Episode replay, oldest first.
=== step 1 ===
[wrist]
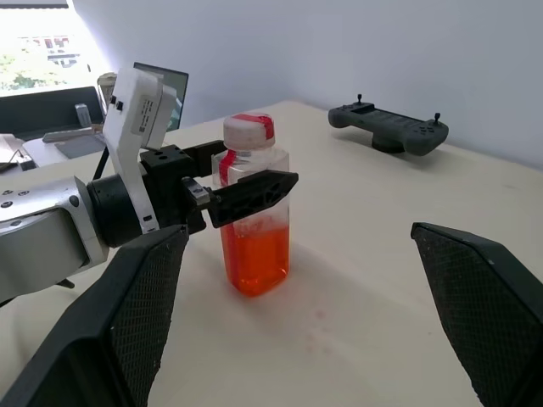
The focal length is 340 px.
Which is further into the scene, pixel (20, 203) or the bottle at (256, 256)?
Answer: The bottle at (256, 256)
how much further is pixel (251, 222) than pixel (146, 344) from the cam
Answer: Approx. 18.4 cm
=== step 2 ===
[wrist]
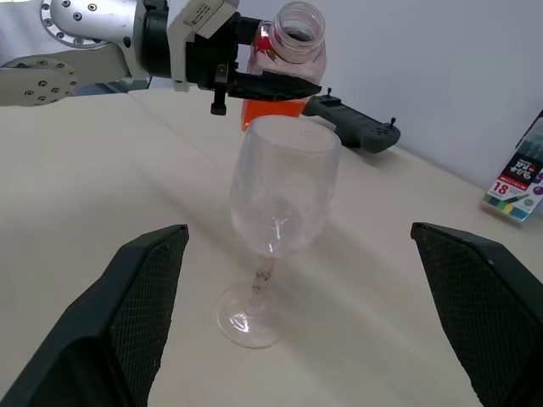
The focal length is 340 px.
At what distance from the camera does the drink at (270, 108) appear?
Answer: Approx. 28.0 cm
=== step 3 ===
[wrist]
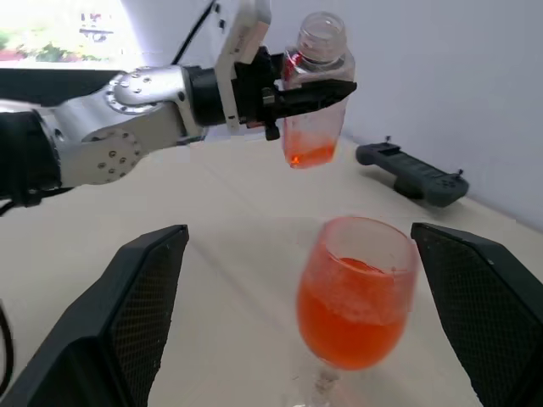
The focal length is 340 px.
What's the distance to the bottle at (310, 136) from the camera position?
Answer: Approx. 32.6 cm
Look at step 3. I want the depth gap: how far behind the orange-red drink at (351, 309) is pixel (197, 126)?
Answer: Approx. 10.2 cm
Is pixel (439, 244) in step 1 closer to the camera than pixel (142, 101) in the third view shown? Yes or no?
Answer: Yes
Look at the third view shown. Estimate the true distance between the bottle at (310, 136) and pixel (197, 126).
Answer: Approx. 11.1 cm
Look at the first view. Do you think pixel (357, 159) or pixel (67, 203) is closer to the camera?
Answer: Pixel (67, 203)
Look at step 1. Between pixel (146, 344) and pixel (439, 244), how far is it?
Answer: Approx. 7.6 cm
